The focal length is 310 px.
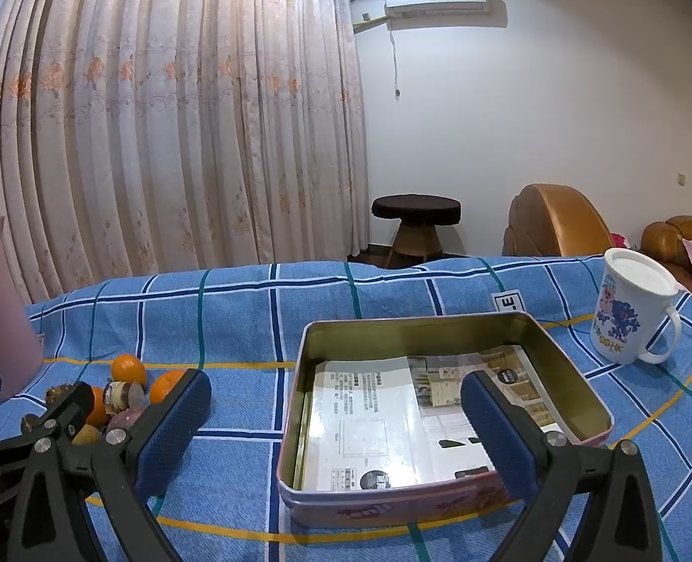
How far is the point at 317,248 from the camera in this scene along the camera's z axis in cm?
202.1

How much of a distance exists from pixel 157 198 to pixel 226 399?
3.479ft

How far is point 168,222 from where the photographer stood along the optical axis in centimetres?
102.5

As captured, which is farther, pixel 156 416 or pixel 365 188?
pixel 365 188

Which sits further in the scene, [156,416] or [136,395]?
[136,395]

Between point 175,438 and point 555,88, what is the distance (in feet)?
8.782

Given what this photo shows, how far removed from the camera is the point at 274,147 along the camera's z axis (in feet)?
4.761

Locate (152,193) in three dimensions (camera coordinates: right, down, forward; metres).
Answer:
(-0.737, -0.341, 0.957)

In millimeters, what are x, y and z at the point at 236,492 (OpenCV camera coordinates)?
(-67, 132, 147)

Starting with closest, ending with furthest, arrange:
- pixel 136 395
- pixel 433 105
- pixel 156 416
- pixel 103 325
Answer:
pixel 156 416 → pixel 136 395 → pixel 103 325 → pixel 433 105

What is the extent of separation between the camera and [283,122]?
1468mm

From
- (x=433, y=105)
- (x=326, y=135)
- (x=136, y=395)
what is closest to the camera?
(x=136, y=395)

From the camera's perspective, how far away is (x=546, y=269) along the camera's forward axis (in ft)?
0.987

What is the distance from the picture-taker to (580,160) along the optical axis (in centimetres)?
168.3

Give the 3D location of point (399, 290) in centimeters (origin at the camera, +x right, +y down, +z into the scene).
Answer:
(5.1, 0.9, 28.6)

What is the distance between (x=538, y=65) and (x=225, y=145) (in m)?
2.282

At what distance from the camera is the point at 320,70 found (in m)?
1.650

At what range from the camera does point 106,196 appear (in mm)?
723

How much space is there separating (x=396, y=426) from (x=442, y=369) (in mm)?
76

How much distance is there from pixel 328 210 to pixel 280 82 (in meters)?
0.924

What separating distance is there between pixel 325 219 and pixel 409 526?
1.989 m

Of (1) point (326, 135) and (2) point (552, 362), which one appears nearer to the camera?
(2) point (552, 362)

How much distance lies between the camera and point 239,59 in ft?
3.537
